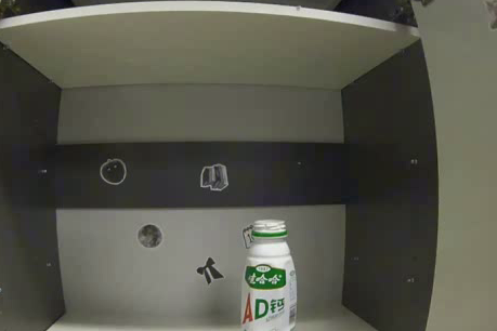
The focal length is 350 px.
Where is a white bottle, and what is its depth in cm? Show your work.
Location: (267, 277)
Opposite edges: (242, 294), (296, 295)
Size in the image = √((296 − 242)² + (295 − 294)²) = 54 px
Real size ≈ 6.0 cm
Distance = focal length × real size ÷ size in the image = 350 × 6.0 ÷ 54 = 38.9 cm
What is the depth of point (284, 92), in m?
0.602
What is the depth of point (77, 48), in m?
0.383
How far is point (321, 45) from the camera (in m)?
0.408
